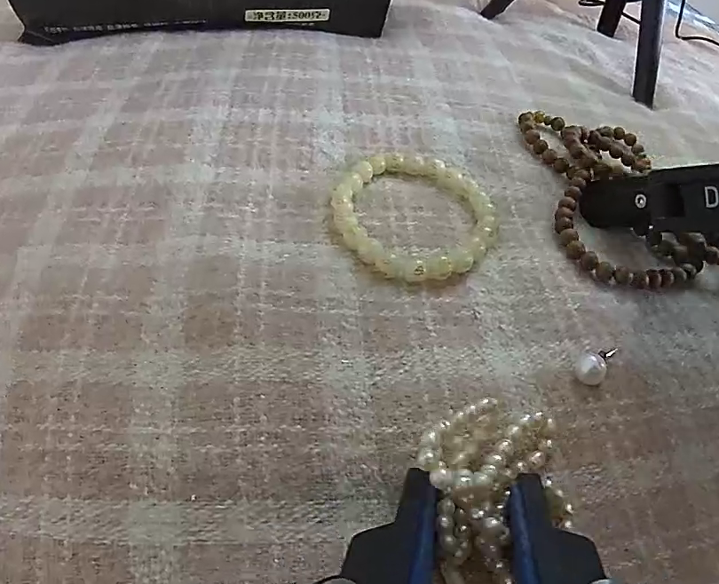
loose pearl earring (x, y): column 590, row 366
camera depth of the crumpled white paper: No crumpled white paper in this image.
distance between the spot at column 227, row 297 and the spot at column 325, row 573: 8 centimetres.
